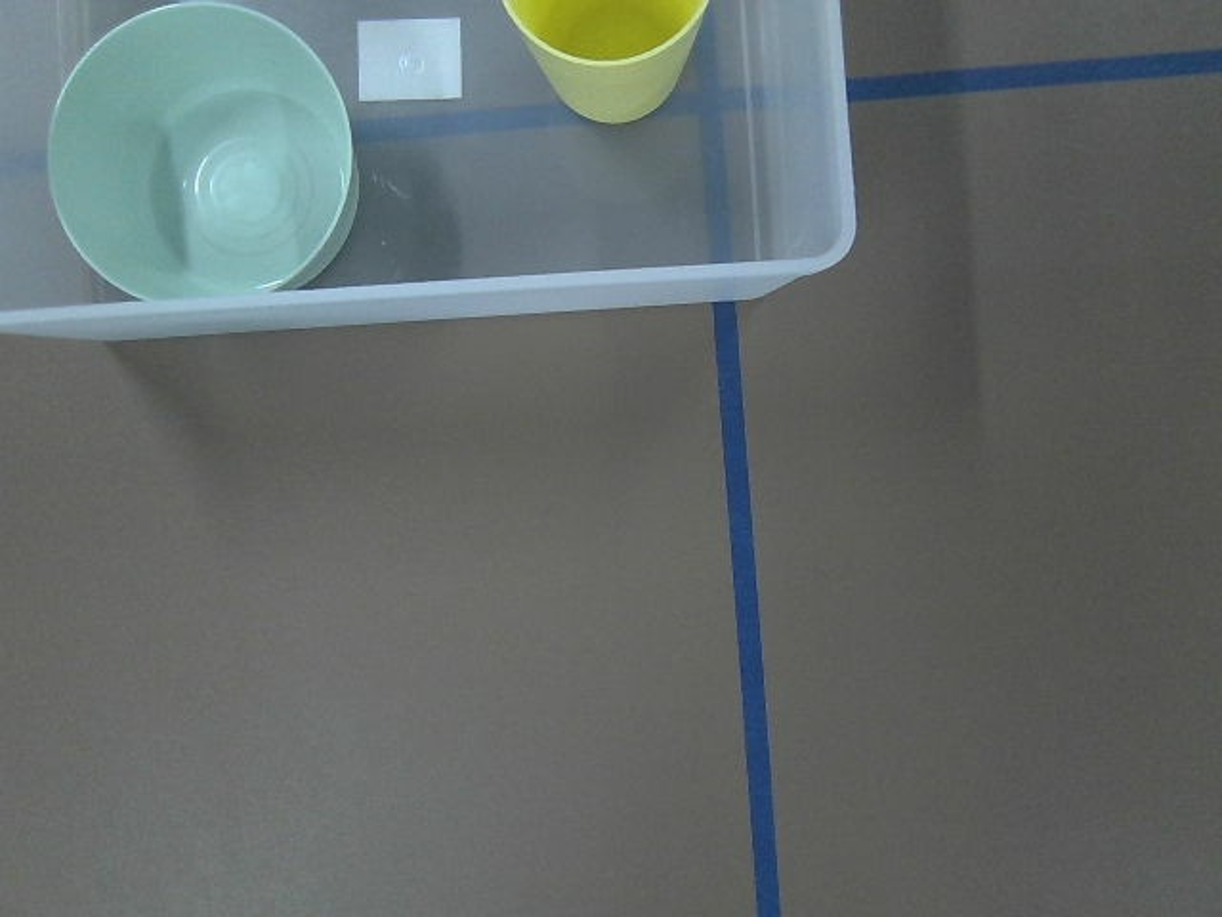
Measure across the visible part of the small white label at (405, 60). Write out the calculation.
Physical size ~ 4.5 cm
Opposite edges: (357, 62), (460, 58)
Size in pixels = sqrt((460 - 357)**2 + (62 - 58)**2) = 103 px
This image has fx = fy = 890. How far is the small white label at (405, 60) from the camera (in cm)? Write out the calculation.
Depth = focal length * physical size / size in pixels = 890 * 4.5 / 103 = 38.9 cm
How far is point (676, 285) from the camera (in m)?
0.302
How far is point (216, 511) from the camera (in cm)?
38.5
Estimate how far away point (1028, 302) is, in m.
0.373
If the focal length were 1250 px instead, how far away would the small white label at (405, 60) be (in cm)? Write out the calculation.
Depth = focal length * physical size / size in pixels = 1250 * 4.5 / 103 = 54.6 cm
